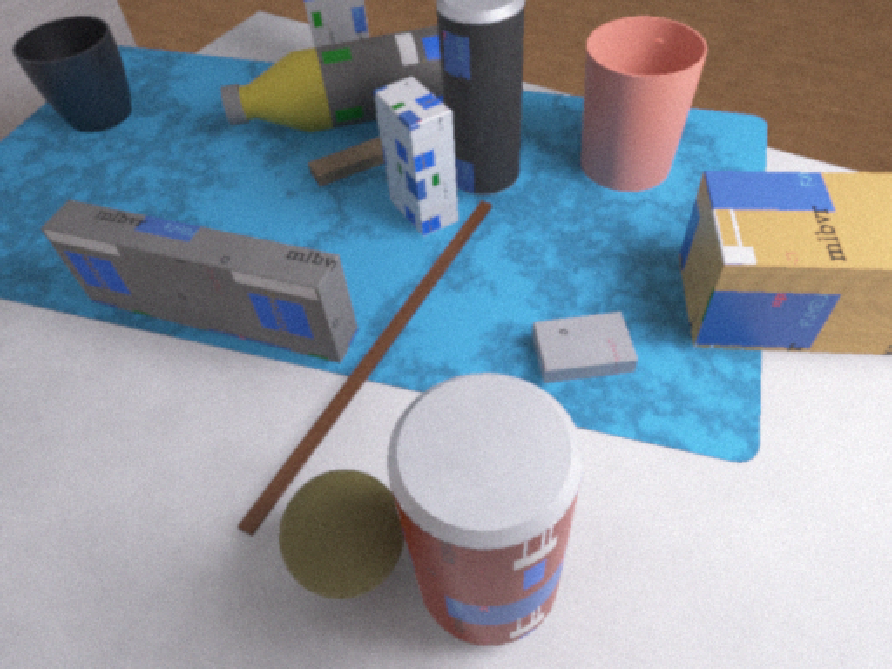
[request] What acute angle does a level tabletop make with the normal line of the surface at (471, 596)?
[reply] 0°
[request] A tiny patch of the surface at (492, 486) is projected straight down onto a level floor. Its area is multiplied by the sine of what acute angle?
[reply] 90°
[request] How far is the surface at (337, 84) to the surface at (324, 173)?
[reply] 7 cm
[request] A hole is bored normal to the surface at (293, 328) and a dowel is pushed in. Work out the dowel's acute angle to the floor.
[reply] 0°
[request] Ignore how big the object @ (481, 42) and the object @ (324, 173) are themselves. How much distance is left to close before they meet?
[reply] 4 cm
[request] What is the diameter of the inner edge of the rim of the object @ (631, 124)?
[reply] 7 cm
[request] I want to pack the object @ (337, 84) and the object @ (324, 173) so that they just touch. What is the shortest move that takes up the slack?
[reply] 2 cm
